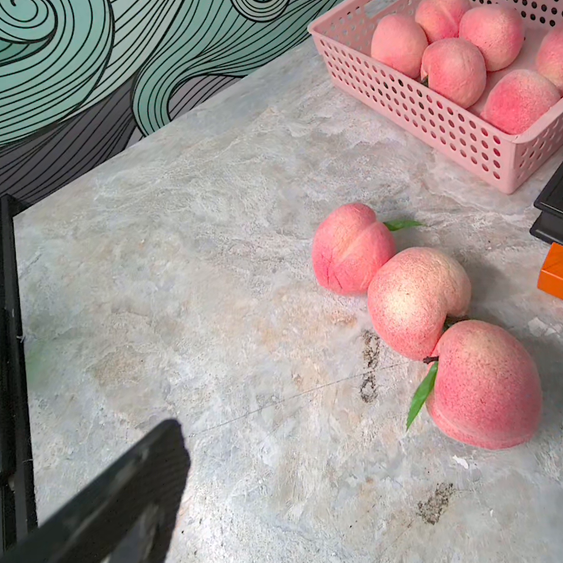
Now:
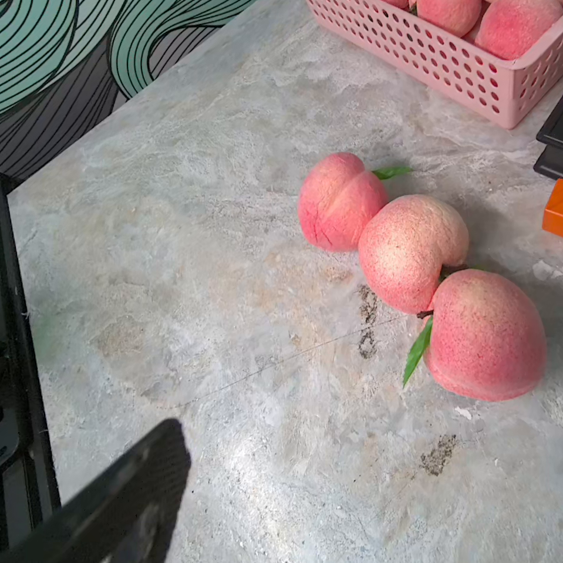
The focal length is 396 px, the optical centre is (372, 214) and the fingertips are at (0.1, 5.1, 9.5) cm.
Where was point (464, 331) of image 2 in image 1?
[468, 377]
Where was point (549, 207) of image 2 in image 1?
[544, 268]
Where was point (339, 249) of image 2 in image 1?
[346, 293]
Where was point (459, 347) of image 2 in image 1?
[463, 392]
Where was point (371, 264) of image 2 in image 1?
[380, 309]
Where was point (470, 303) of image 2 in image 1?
[475, 350]
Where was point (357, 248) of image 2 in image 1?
[365, 293]
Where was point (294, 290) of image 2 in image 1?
[299, 330]
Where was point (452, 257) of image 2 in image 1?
[455, 308]
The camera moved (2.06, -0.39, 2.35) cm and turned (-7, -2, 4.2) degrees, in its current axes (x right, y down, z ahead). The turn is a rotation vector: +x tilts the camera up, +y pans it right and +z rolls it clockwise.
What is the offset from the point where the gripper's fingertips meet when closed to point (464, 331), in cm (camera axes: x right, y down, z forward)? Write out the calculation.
Same point in image 1: (468, 377)
Lens distortion: small
Corrected for the turn = (468, 377) rotated by (7, 2, -4.2) degrees = (488, 317)
Shift in x = 488 - 464 = 24 px
Pixels from centre = 488 - 372 = 116 px
Depth = (focal length * move right - pixels from centre * move ahead) / shift = (396 * 2.06 - 116 * 2.35) / 24 = (815.76 - 272.6) / 24 = 543.16 / 24 = 22.6 cm
Right of the camera ≈ 5.2 cm
Down from the camera ≈ 6.3 cm
Offset = (right, down, depth) - fingertips = (5.2, 6.3, 22.6) - (0.1, 5.1, 9.5) = (5.1, 1.2, 13.1) cm
Between the fingers? no
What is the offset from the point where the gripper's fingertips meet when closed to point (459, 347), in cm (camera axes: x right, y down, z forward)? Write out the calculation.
Same point in image 1: (463, 392)
Lens distortion: small
Corrected for the turn = (463, 392) rotated by (7, 2, -4.2) degrees = (484, 331)
Shift in x = 484 - 459 = 25 px
Pixels from centre = 484 - 372 = 112 px
Depth = (focal length * move right - pixels from centre * move ahead) / shift = (396 * 2.06 - 112 * 2.35) / 25 = (815.76 - 263.2) / 25 = 552.56 / 25 = 22.1 cm
Right of the camera ≈ 4.8 cm
Down from the camera ≈ 6.9 cm
Offset = (right, down, depth) - fingertips = (4.8, 6.9, 22.1) - (0.1, 5.1, 9.5) = (4.7, 1.8, 12.6) cm
Between the fingers? no
